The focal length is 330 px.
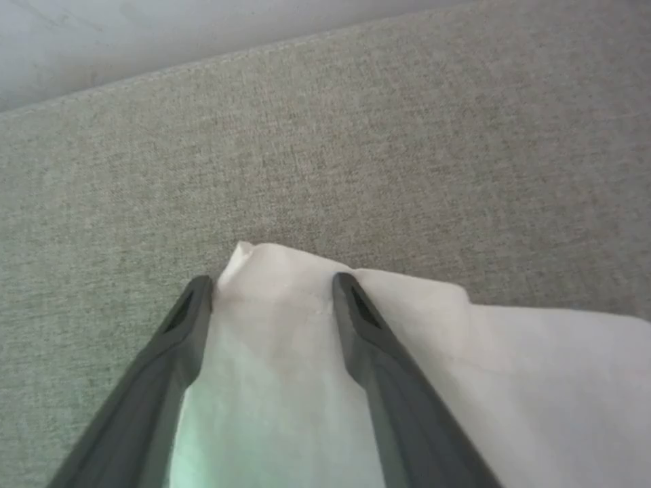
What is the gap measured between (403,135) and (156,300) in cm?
10.3

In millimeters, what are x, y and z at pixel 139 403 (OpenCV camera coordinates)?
(-35, 30, 58)

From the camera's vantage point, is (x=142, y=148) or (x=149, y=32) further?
(x=149, y=32)

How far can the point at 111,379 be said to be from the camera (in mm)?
100

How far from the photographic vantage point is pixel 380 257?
10.9 centimetres

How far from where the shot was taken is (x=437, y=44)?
5.01 inches

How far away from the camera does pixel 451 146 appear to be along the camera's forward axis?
0.120m

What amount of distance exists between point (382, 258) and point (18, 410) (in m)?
0.131

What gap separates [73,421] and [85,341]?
25 millimetres

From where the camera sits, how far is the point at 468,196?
0.113m

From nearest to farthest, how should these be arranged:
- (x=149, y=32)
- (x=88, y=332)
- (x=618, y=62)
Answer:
(x=88, y=332), (x=618, y=62), (x=149, y=32)

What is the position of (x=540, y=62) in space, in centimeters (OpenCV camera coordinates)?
(7.9, -6.7, 12.7)

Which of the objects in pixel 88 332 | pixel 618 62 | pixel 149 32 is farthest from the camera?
pixel 149 32

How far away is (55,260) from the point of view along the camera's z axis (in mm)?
108

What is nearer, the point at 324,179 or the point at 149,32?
the point at 324,179

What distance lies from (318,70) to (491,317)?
0.104 metres

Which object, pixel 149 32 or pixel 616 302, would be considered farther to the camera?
pixel 149 32

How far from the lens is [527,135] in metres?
0.121

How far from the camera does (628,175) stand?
0.114 meters

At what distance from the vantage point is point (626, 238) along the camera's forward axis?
0.361ft

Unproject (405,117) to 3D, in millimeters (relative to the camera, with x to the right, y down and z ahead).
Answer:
(28, -46, 123)

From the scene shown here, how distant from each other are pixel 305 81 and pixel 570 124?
0.094 metres

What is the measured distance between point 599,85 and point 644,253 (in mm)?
62
